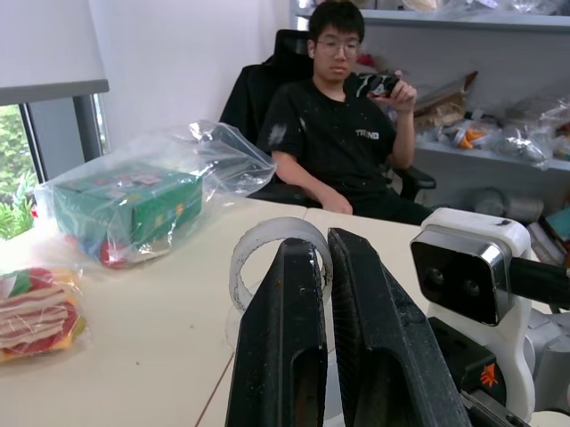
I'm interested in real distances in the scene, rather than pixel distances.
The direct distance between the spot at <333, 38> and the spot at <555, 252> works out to 114.9 centimeters.
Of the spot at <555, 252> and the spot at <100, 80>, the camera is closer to the spot at <100, 80>.
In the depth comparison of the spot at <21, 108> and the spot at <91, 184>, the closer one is the spot at <91, 184>.
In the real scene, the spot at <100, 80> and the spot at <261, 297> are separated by 94.2 centimeters, point to point.
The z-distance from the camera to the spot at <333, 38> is 97.5 centimeters.
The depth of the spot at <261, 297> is 7.1 centimeters.
